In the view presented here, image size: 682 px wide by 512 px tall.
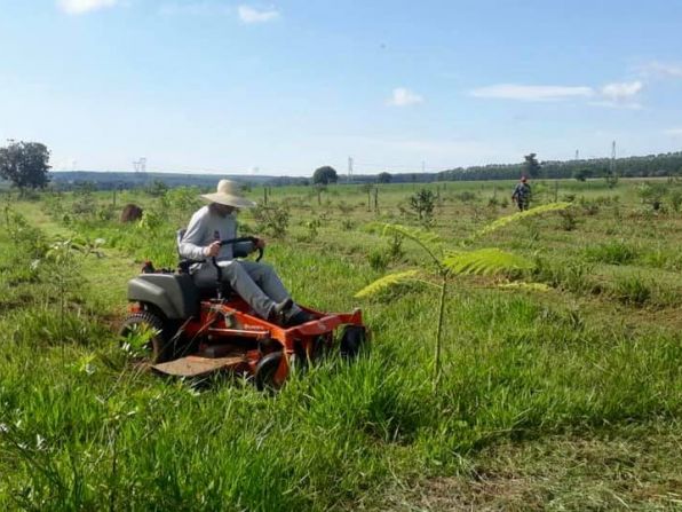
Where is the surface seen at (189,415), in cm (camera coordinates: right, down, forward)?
(-82, 86, 385)

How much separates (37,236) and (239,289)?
34.9 ft

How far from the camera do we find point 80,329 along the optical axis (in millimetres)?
6459

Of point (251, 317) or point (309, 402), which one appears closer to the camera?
point (309, 402)

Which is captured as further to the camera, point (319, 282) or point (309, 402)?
point (319, 282)

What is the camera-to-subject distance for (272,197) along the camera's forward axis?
54.3 m

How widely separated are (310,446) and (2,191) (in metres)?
74.2

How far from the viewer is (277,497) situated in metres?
3.10

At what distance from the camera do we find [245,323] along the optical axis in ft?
17.5

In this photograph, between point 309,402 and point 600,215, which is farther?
point 600,215

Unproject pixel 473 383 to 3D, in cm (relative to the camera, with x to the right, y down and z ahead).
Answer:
(86, 83, 460)

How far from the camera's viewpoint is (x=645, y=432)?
4.22 m

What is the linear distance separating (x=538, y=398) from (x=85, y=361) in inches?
108

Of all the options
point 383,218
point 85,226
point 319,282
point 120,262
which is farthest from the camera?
point 383,218

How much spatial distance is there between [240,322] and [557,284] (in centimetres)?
516

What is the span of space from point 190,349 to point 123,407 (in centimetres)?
281

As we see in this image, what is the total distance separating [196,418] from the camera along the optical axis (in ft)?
12.8

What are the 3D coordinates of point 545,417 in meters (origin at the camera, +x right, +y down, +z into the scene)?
(1.23, 0.97, 4.24)

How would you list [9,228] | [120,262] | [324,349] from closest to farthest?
[324,349]
[120,262]
[9,228]

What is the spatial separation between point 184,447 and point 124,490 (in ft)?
1.60

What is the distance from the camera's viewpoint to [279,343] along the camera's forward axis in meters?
5.13

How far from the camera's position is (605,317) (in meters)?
7.41

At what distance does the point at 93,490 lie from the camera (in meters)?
2.87
